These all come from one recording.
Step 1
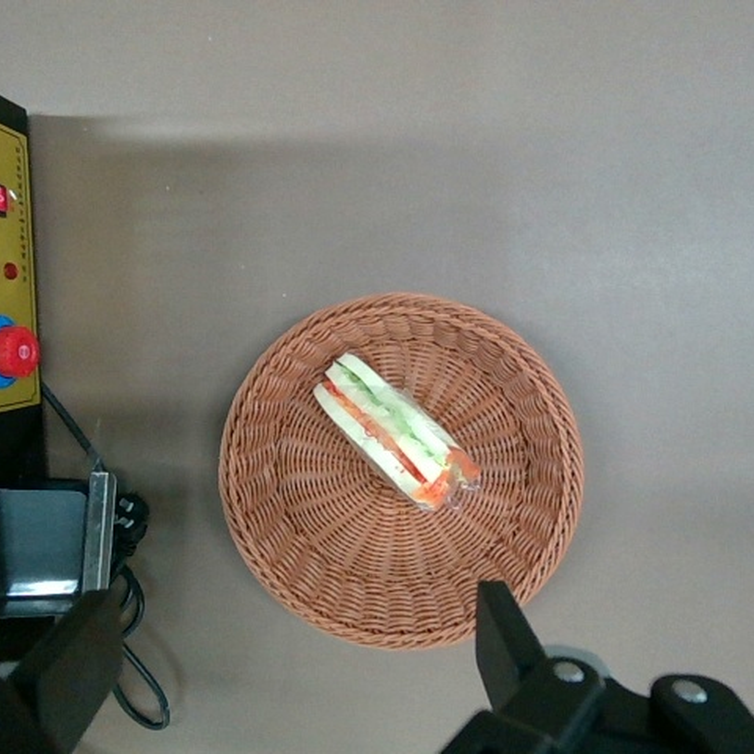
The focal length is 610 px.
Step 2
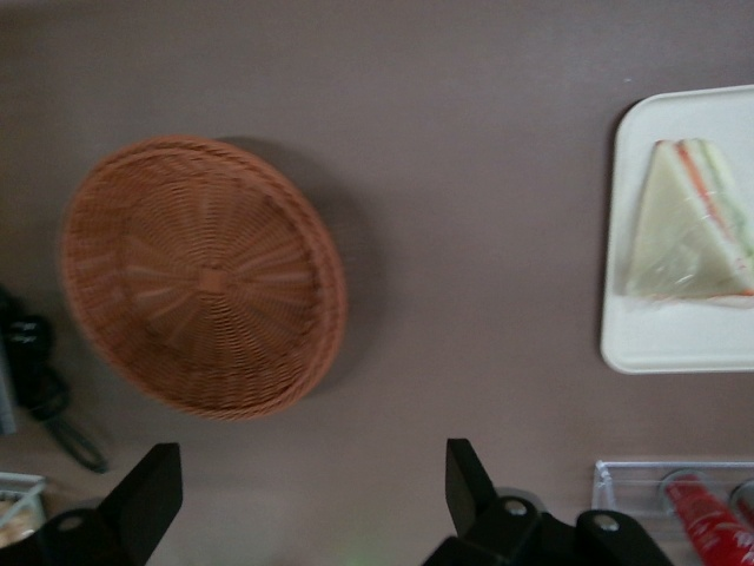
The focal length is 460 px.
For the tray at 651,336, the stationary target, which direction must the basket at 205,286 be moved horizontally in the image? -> right
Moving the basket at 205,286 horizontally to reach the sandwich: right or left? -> right
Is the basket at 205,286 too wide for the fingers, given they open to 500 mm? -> no
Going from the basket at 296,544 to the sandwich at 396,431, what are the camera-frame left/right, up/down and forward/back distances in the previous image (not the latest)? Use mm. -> right 87, up 107, back 101
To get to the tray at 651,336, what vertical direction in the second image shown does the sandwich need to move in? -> down
